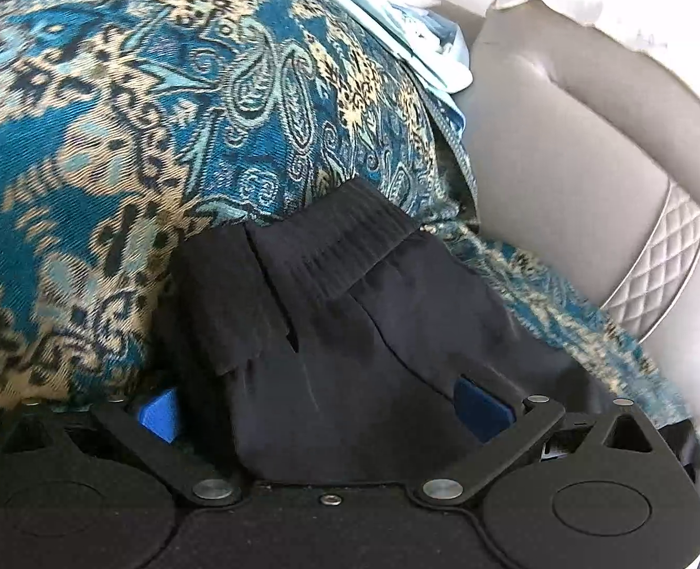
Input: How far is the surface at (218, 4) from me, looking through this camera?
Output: 15.3 cm.
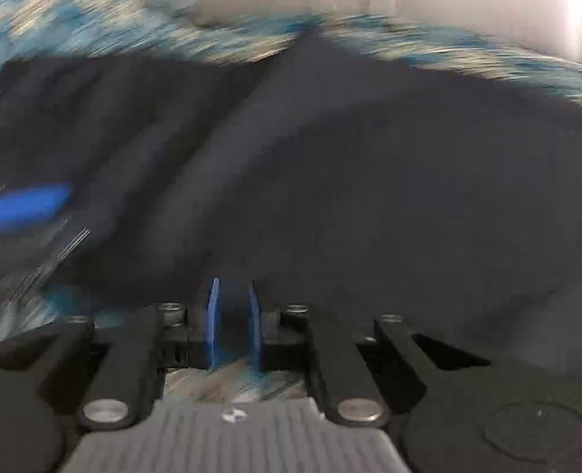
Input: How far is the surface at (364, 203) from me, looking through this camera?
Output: 23.4 cm.
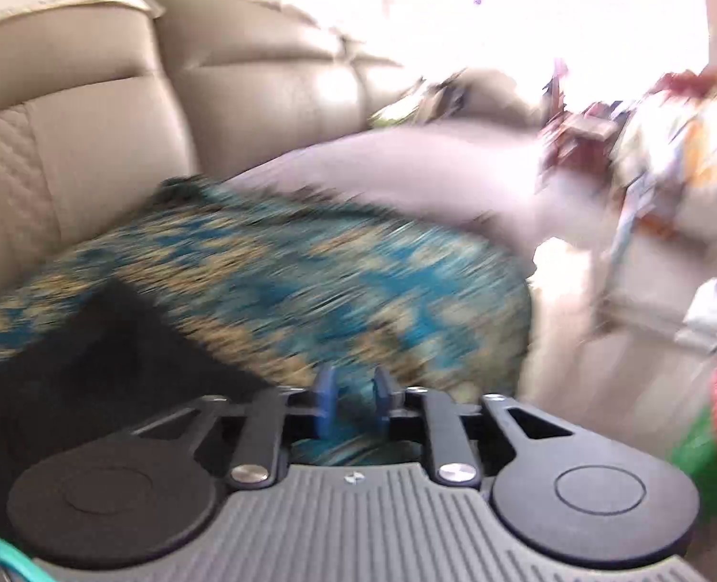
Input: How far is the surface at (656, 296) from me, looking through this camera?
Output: 79.3 cm.
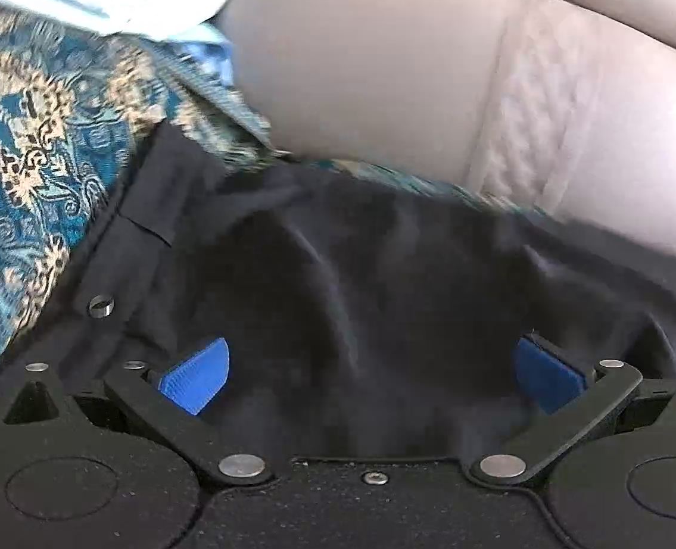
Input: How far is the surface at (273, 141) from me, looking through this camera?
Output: 45.3 cm.
